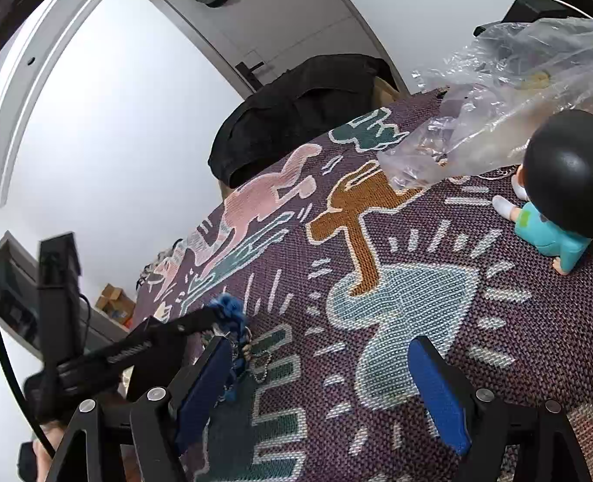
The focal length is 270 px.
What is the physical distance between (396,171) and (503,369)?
17.9cm

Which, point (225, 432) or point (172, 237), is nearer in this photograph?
point (225, 432)

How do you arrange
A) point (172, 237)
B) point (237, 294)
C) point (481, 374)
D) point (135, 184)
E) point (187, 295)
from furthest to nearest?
point (172, 237) → point (135, 184) → point (187, 295) → point (237, 294) → point (481, 374)

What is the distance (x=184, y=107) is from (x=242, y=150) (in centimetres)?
119.3

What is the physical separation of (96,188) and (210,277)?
6.476 feet

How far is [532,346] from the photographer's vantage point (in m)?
0.09

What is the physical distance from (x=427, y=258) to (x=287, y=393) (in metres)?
0.14

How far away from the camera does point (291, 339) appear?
0.674 feet

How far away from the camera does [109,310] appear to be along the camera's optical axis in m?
2.17

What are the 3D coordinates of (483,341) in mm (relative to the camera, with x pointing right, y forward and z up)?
(100, 110, -52)

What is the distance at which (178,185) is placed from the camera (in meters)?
1.74

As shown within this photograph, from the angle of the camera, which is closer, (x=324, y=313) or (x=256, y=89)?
(x=324, y=313)

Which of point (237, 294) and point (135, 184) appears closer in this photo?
point (237, 294)

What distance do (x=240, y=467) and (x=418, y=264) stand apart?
20.2 cm

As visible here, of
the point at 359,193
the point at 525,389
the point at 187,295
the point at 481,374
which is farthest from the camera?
the point at 187,295

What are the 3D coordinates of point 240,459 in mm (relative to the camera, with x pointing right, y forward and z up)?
(-46, 147, -160)

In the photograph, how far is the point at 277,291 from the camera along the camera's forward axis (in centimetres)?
26.2

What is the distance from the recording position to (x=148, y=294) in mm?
560

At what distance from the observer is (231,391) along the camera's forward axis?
0.658 feet

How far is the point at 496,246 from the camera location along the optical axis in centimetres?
14.1

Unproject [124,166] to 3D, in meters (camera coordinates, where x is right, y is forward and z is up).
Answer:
(-1.248, 1.593, 0.565)

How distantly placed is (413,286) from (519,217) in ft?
0.29

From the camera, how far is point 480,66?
185 mm
